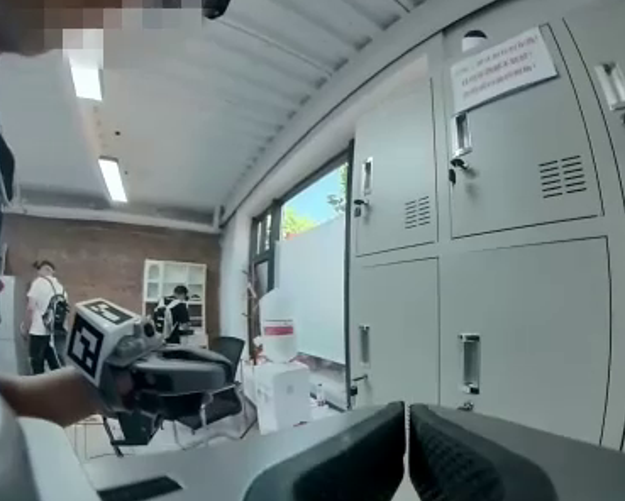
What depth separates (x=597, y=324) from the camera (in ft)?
0.630

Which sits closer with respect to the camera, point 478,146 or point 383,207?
point 478,146

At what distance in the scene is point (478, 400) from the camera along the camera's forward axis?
335 millimetres

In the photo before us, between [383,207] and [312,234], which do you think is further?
[312,234]

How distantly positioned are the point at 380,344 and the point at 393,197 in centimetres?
36.1

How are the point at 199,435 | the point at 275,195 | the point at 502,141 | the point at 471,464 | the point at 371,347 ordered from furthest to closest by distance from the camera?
the point at 275,195 → the point at 199,435 → the point at 371,347 → the point at 502,141 → the point at 471,464

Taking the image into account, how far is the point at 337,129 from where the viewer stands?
2007 millimetres

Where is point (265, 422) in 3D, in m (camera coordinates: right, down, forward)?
(-0.403, 1.176, 1.651)

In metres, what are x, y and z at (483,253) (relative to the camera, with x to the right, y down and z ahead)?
(0.289, 0.000, 0.372)

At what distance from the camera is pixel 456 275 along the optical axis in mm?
416

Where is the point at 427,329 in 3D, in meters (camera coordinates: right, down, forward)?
(0.222, 0.158, 0.456)

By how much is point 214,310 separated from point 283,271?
2056mm

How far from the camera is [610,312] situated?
0.178 metres

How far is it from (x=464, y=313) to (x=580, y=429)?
0.894 feet

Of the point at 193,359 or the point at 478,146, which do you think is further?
the point at 478,146

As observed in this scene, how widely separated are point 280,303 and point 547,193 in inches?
64.20

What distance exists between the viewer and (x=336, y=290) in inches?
85.16

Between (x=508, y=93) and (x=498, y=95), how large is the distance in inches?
0.82

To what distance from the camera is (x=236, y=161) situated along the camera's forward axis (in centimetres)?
323.5

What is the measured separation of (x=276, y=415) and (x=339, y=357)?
0.727 metres

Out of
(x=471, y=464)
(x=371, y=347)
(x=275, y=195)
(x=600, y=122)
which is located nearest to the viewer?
(x=471, y=464)

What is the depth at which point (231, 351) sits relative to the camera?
7.783ft

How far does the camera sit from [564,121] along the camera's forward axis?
26.0 cm
